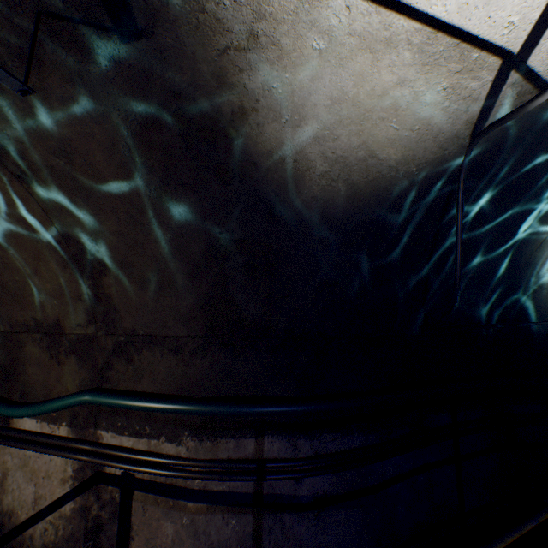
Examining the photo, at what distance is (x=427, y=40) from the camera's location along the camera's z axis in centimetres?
142

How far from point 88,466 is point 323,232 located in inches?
129

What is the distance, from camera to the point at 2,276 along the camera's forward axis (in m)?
3.04

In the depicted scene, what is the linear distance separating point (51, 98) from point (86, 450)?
3.14m

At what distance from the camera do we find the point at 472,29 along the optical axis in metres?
1.29

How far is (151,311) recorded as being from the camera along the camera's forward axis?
2.63 meters

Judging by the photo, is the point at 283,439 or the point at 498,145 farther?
the point at 283,439

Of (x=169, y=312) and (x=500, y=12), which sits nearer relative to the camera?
(x=500, y=12)

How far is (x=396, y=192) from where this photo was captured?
2.23m

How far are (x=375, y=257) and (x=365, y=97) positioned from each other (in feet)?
4.48

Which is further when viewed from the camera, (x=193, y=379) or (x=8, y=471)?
(x=8, y=471)

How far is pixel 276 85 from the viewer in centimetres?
157

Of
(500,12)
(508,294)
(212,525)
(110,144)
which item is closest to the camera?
(500,12)

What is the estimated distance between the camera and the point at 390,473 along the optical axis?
113 inches

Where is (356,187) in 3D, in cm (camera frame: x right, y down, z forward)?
(64, -68, 213)

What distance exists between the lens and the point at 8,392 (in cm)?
321

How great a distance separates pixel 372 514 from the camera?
2.68 m

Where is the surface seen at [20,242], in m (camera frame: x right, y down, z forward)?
(-2.53, -0.31, 2.73)

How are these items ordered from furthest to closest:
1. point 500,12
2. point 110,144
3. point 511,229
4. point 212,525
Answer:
point 511,229, point 212,525, point 110,144, point 500,12

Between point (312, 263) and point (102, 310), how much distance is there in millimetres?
2184

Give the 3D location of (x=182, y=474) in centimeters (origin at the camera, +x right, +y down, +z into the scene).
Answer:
(-80, 176, 240)

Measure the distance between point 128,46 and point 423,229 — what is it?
8.51 ft

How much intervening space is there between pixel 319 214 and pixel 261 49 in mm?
1132
